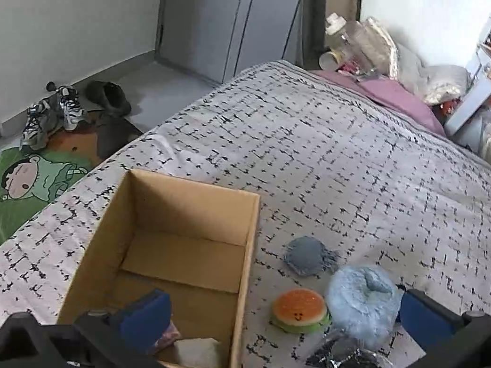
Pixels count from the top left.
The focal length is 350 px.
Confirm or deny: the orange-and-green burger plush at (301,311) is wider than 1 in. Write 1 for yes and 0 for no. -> 1
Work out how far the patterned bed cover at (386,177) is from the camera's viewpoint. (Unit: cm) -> 60.0 cm
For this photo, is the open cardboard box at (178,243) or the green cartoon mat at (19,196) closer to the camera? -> the open cardboard box
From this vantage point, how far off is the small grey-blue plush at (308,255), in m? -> 0.429 m
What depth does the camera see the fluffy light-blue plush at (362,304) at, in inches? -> 13.2 in
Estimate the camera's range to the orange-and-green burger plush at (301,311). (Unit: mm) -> 355 mm
